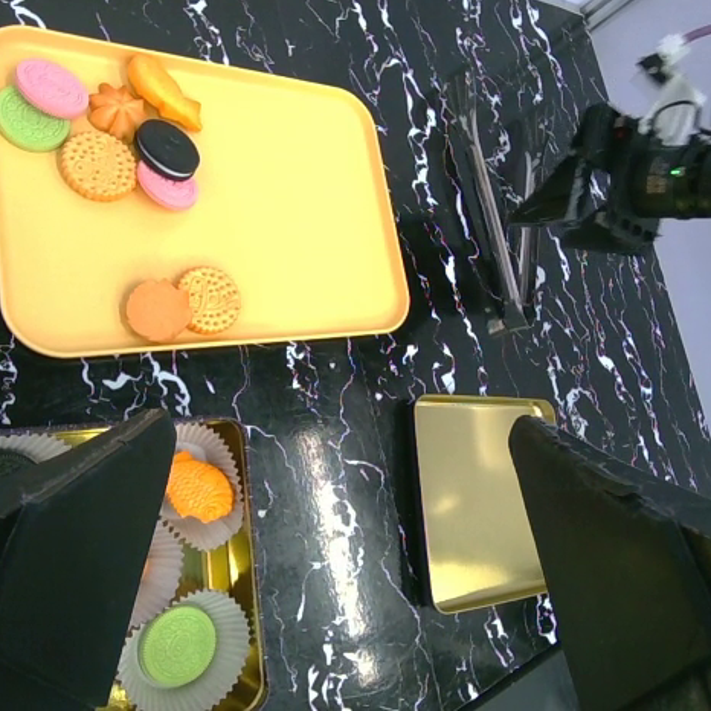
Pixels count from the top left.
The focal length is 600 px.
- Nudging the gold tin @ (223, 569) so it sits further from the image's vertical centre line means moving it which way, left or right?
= left
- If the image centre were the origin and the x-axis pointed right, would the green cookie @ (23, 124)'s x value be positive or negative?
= negative
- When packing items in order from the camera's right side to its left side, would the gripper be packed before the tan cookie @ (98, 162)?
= yes
